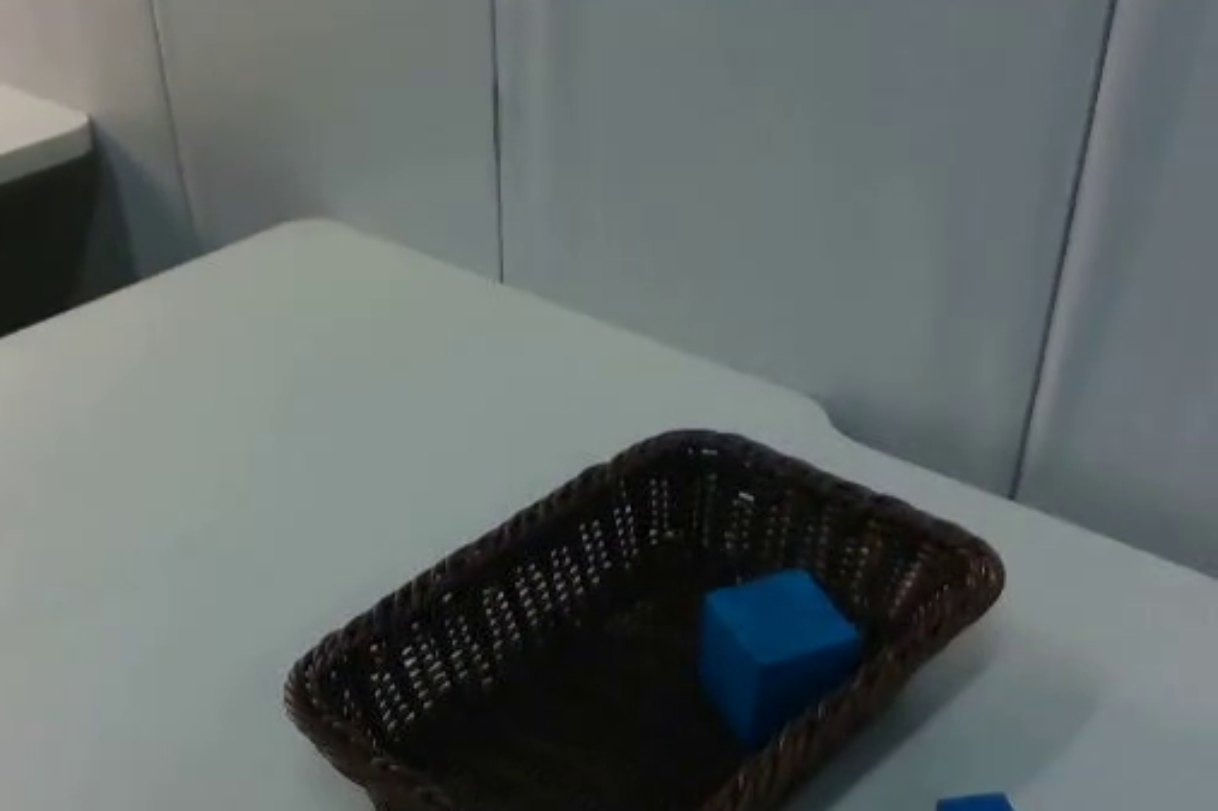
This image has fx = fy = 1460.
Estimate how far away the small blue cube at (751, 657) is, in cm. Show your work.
Actual size ≈ 6.7 cm
Edges: (708, 692), (827, 597)
Apparent size = √((827 - 708)² + (692 - 597)²) = 152 px
Depth = focal length · actual size / apparent size = 1460 · 6.7 / 152 = 64.4 cm
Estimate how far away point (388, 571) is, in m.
0.79
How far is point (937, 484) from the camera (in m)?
0.83
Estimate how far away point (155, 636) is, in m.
0.75
